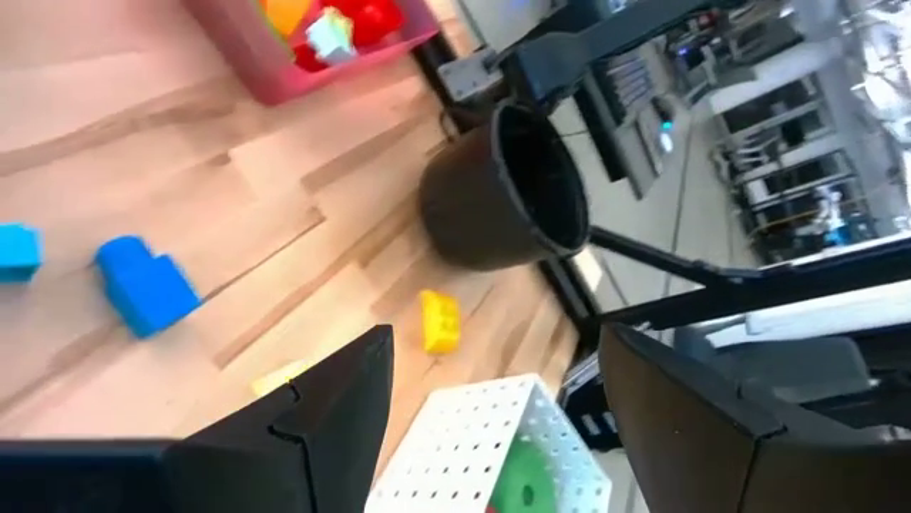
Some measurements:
Operator: To centre the block at (20, 241) by extending the frame, which side should I extend, left or right?
Robot: left
Operator: If the arm reached for the image centre instead of the block at (20, 241), which way would it need to shift to reach the block at (20, 241), left or right?
Robot: left
